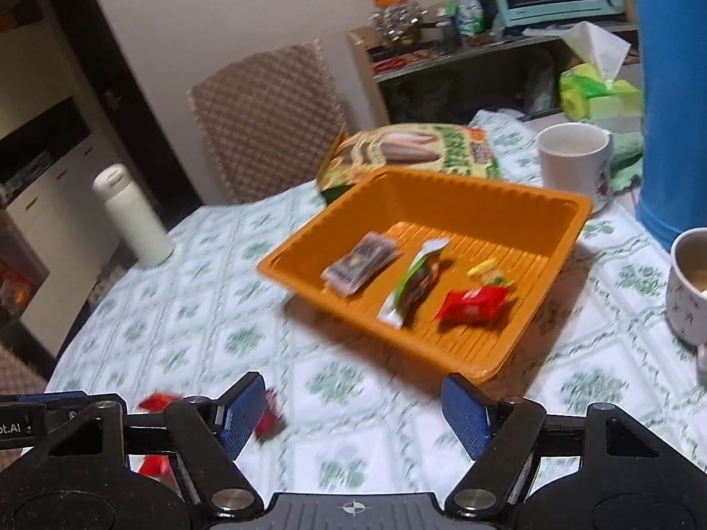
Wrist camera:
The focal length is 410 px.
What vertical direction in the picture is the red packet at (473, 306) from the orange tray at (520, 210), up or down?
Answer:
Down.
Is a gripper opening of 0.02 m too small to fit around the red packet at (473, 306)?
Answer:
Yes.
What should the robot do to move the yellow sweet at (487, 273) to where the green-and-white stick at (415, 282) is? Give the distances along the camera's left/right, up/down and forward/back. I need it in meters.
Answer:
0.070 m to the left, 0.008 m down, 0.003 m forward.
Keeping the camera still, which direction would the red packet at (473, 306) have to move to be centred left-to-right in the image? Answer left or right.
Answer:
Left.
